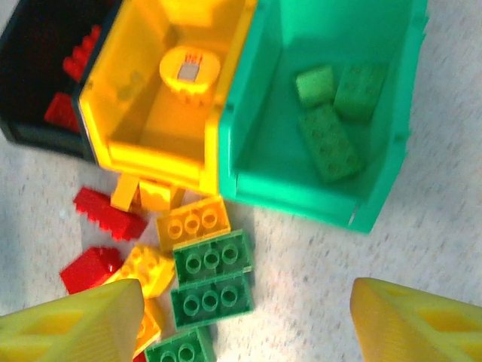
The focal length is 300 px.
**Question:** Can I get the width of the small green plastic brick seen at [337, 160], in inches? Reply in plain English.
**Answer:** For the small green plastic brick seen at [337, 160], the width is 1.3 in.

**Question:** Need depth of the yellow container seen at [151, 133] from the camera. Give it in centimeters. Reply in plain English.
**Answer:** The depth of the yellow container seen at [151, 133] is 30.4 cm.

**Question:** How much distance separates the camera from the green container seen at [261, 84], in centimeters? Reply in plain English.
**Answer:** In camera coordinates, the green container seen at [261, 84] has a depth of 25.3 cm.

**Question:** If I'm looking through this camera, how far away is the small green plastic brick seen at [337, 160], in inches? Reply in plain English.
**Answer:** The distance from the camera to the small green plastic brick seen at [337, 160] is 9.7 in.

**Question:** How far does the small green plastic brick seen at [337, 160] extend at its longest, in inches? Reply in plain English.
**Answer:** The length of the small green plastic brick seen at [337, 160] is about 2.5 in.

